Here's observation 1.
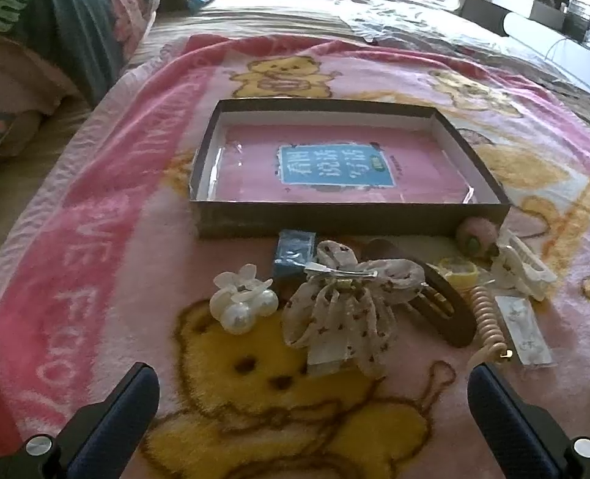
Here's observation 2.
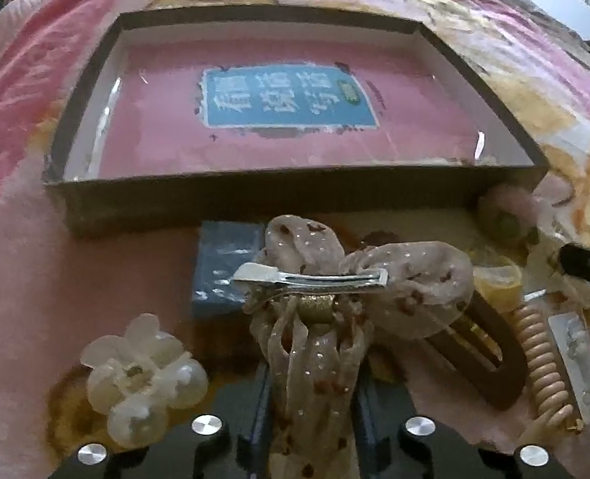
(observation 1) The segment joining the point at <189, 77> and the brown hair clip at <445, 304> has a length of five hundred seventy-eight millimetres.
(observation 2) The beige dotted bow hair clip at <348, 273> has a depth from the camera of one hundred fifteen millimetres.
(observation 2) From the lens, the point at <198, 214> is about one hundred eighty millimetres away.
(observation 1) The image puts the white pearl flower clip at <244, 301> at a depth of two hundred forty-six millimetres.
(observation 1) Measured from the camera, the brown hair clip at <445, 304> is two hundred fifty-nine millimetres away.
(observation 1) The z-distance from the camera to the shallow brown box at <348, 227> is three hundred twenty-eight millimetres.
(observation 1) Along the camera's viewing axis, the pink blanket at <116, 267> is two hundred ninety-seven millimetres out.
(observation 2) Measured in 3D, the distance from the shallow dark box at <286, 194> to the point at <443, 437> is one hundred thirty-four millimetres.
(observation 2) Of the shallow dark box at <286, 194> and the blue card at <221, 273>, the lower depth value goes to the blue card.
